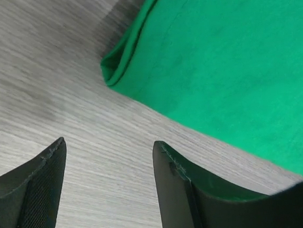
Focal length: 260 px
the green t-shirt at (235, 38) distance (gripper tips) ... 10 centimeters
